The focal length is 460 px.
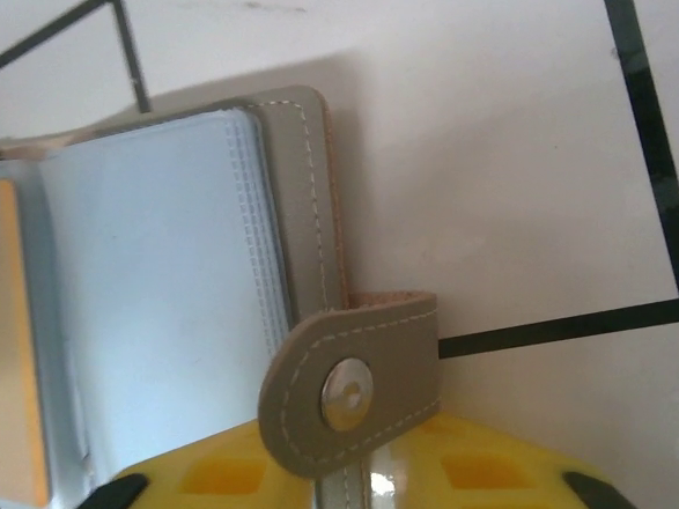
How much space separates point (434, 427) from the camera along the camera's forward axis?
0.257 ft

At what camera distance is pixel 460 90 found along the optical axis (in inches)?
3.32

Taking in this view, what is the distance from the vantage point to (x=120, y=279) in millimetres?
103

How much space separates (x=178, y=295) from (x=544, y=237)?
7.4 cm

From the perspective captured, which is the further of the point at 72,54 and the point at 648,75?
the point at 72,54

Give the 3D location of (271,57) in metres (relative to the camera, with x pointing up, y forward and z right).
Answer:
(0.042, 0.098, -0.015)

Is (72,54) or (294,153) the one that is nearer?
(294,153)

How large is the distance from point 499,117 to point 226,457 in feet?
0.243

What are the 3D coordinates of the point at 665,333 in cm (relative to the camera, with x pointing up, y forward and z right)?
(-1.3, 7.6, 5.5)

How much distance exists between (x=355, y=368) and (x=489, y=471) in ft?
0.091

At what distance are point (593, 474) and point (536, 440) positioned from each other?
2.3cm

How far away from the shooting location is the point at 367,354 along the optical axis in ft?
0.224

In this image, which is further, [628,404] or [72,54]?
[72,54]

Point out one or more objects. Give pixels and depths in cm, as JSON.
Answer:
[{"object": "card holder", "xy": [159, 301], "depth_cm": 9.9}]

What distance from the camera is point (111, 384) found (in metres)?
0.108

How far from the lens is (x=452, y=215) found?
0.285ft

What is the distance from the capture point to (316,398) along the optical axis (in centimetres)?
6.2

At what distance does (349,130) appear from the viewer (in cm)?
9.3
